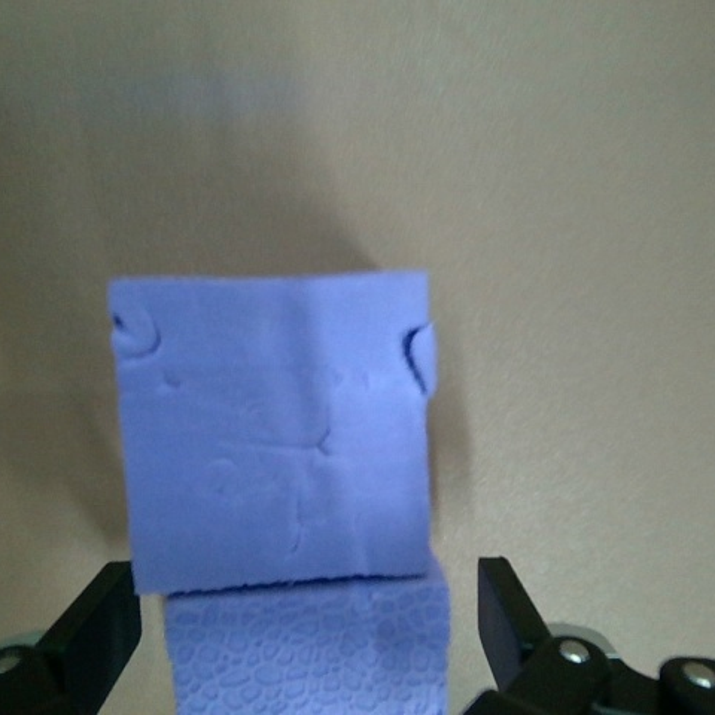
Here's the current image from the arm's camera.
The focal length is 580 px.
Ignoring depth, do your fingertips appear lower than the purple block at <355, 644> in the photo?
no
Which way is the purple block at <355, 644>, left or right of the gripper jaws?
right
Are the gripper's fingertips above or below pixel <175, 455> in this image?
below
